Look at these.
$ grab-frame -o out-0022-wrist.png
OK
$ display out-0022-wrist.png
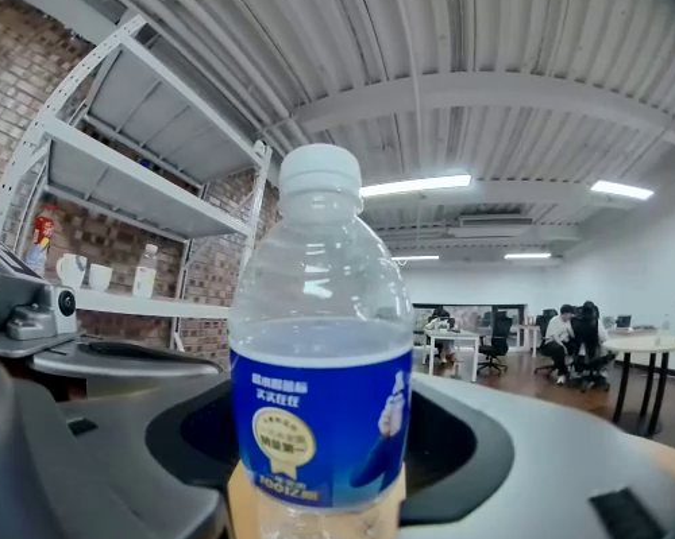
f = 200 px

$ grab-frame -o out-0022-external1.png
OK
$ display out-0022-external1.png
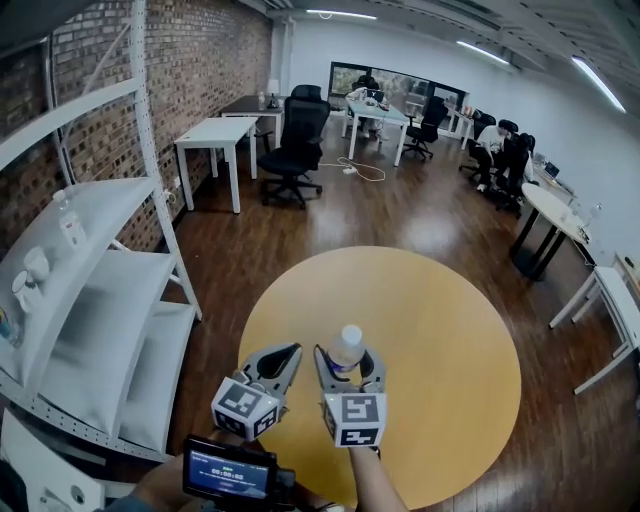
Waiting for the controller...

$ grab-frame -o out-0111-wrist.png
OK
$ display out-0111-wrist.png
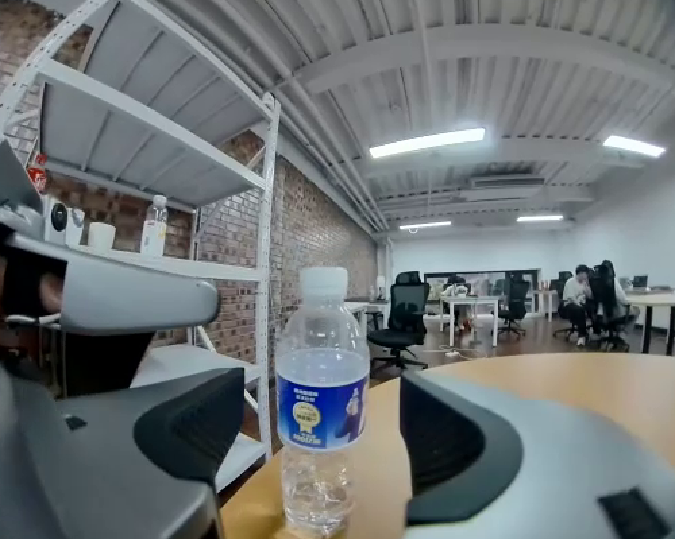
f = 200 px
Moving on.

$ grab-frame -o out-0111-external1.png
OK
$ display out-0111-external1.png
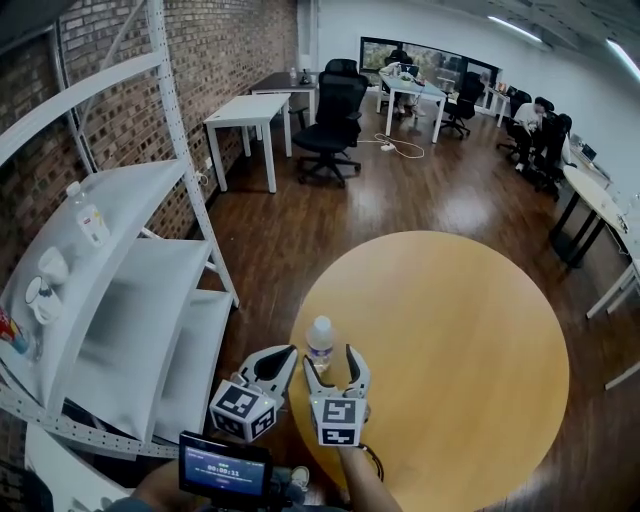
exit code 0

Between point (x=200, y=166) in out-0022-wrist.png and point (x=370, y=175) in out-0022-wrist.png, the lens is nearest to point (x=200, y=166) in out-0022-wrist.png.
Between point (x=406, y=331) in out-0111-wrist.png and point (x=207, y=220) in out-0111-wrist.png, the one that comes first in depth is point (x=207, y=220) in out-0111-wrist.png.
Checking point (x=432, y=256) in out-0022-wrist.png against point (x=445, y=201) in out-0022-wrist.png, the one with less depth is point (x=445, y=201) in out-0022-wrist.png.
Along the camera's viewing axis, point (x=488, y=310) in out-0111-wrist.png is 3.42 metres out.
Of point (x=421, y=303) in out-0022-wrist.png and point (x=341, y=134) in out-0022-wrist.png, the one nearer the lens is point (x=341, y=134) in out-0022-wrist.png.
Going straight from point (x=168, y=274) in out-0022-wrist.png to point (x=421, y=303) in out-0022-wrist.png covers 4.36 metres.
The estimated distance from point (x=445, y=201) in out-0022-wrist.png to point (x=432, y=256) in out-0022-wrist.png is 1.77 metres.
